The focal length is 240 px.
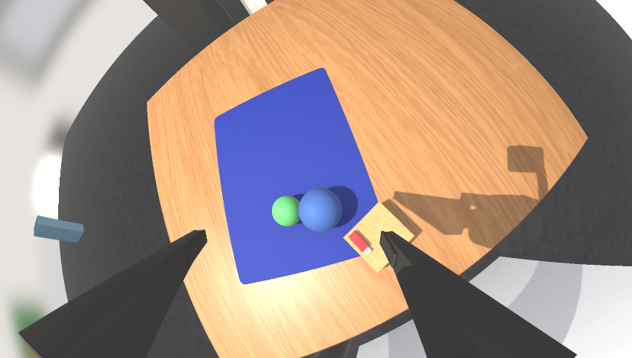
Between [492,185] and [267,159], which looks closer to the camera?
[492,185]

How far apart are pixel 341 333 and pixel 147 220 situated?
1859 mm

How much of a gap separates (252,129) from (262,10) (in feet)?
1.231

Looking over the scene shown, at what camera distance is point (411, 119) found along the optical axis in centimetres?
33.0

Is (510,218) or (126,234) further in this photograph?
(126,234)

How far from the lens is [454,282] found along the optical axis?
70 mm

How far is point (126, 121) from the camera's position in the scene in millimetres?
2001

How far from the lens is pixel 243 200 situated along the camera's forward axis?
0.373 metres

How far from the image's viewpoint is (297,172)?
14.12 inches

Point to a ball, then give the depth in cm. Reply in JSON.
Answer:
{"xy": [320, 209], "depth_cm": 27.7}

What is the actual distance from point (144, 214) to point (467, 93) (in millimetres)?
2101

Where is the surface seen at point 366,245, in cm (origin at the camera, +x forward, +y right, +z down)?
(27.3, 6.1, 8.0)

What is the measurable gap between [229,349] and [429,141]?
473mm

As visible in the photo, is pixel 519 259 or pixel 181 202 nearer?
pixel 181 202

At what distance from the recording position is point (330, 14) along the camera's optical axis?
432mm

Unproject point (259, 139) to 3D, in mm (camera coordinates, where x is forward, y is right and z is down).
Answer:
(393, -97, -68)

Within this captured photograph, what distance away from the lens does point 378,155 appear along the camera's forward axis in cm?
33.1

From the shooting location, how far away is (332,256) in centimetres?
31.4

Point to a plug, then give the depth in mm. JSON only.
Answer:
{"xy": [360, 242], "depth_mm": 275}
